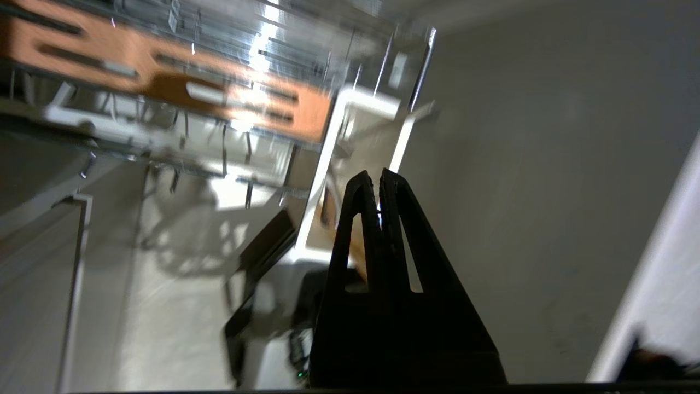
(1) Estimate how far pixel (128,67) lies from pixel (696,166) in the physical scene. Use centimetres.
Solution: around 38.1 centimetres
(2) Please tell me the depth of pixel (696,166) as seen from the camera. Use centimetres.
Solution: around 17.9 centimetres
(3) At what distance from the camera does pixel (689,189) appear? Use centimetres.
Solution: around 18.1 centimetres
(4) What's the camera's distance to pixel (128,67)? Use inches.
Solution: around 11.3 inches
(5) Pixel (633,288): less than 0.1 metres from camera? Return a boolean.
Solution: false
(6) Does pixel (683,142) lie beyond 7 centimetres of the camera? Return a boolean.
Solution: true
